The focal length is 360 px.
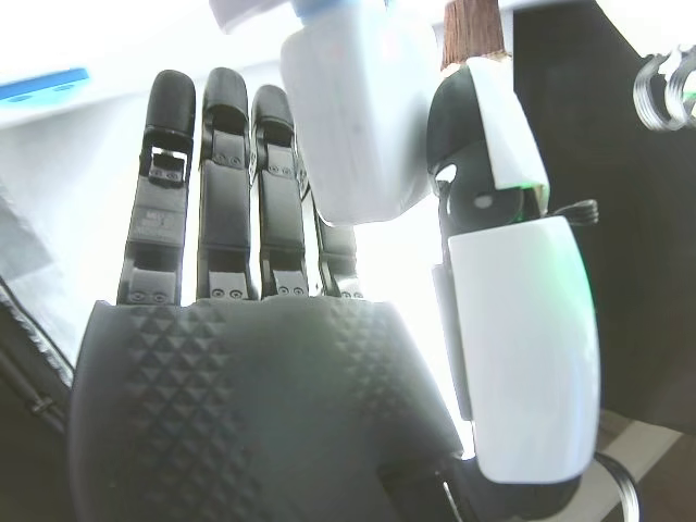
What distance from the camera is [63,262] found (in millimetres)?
381

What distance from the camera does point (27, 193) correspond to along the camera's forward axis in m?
0.343

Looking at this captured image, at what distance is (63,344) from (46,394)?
0.106m

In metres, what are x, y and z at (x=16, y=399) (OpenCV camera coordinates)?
(-0.436, 0.144, 0.444)

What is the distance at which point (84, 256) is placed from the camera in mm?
391

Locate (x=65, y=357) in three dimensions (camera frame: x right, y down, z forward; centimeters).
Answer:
(-34.1, 8.2, 41.1)

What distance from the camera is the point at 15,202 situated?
0.341 m

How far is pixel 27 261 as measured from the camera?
36.4 centimetres

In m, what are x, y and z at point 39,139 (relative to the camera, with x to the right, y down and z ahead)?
(-0.303, -0.139, 0.331)

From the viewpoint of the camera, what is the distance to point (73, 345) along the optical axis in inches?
16.21

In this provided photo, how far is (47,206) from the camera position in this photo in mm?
355

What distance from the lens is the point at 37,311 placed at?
383 millimetres

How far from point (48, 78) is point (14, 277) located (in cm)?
25.8

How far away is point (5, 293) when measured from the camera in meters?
0.362
